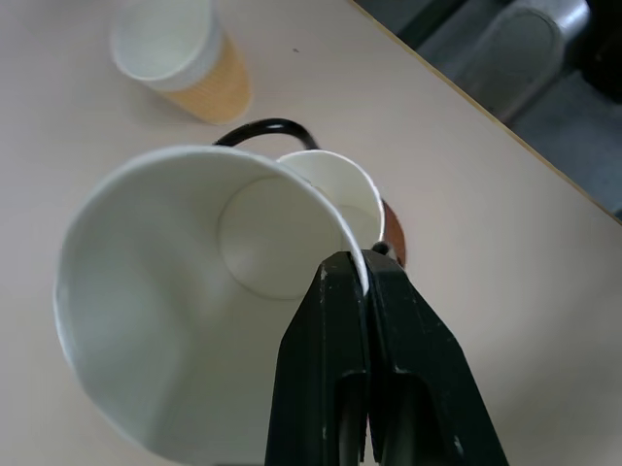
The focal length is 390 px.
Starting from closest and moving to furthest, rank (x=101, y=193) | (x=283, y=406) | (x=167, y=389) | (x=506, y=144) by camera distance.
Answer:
(x=283, y=406) < (x=101, y=193) < (x=167, y=389) < (x=506, y=144)

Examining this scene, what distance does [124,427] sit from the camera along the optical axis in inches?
3.40

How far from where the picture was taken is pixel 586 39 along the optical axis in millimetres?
382

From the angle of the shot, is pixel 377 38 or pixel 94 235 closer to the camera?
pixel 94 235

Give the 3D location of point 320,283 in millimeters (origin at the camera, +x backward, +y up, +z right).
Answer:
(-74, -10, 2)

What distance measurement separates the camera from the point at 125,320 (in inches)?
3.74

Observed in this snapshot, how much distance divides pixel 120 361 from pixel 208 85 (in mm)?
207

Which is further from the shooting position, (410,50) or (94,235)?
(410,50)

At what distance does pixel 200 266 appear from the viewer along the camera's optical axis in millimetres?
143

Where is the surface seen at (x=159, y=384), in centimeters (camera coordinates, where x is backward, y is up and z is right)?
(-9.8, -3.9, -3.9)

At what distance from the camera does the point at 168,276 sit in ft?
0.400

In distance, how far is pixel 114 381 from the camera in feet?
0.284

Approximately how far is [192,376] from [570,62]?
0.480 m

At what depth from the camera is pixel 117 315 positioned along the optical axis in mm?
92

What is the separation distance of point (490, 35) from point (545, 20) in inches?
2.12

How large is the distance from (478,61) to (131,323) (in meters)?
0.471

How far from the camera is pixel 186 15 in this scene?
22.9 centimetres

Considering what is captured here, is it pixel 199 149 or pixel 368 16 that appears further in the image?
pixel 368 16

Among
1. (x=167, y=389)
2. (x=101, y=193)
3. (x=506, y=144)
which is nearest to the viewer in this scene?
(x=101, y=193)

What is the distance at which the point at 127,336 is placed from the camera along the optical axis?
9.5 centimetres

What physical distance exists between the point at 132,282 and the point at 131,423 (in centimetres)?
3.4

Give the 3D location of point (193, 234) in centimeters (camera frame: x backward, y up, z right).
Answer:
(-13.6, 0.0, -4.2)
